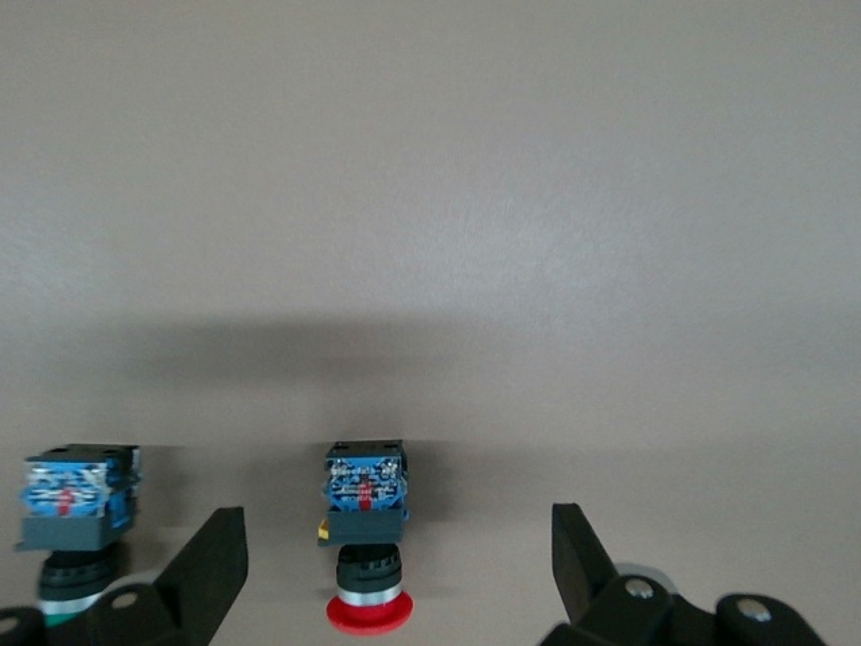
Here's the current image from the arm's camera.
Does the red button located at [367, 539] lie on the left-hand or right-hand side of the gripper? Left!
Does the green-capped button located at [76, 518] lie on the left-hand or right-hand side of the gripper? Left!
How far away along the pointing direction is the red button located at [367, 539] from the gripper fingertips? 55 millimeters forward.
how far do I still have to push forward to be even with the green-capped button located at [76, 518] The green-capped button located at [76, 518] is 56 millimeters ahead.
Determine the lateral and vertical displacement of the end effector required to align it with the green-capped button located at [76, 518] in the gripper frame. To center the green-capped button located at [76, 518] on the tool axis, the gripper moves 143 millimeters left and 30 millimeters down.
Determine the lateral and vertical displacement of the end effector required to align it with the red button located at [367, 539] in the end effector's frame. Aligning the claw with the red button located at [367, 539] in the gripper's frame takes 17 millimeters left and 39 millimeters down.
